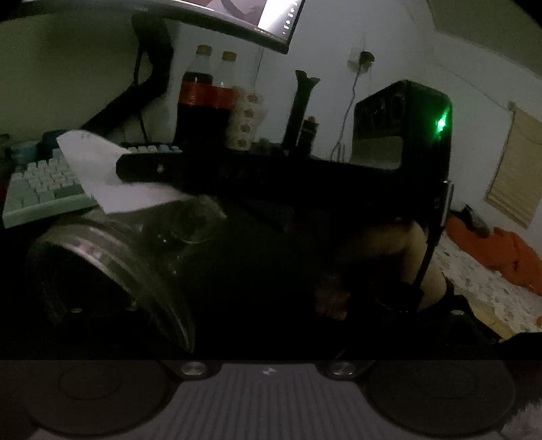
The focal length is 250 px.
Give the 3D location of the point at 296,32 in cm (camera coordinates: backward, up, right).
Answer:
(-66.7, 69.6, 10.5)

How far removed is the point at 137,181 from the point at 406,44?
1865 mm

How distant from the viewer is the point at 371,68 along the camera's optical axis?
1.030 meters

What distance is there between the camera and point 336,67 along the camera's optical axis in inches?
34.90

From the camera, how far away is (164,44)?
40.3cm

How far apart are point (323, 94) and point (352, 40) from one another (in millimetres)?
350

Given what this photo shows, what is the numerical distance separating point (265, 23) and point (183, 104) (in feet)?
0.726

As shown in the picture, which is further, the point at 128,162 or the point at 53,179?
the point at 53,179

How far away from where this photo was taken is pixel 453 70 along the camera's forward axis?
4.514 feet

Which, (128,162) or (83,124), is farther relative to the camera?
(83,124)

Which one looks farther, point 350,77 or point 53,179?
point 350,77

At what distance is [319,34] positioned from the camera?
730 millimetres

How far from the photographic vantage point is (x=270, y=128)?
0.832 metres

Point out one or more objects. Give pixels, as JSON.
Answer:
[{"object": "glass container", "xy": [112, 257]}]

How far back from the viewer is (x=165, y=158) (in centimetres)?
13.0

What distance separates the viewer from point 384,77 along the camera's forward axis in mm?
1138

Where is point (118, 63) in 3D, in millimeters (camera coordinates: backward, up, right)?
(-392, 375, -327)

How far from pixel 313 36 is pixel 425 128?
0.921 metres
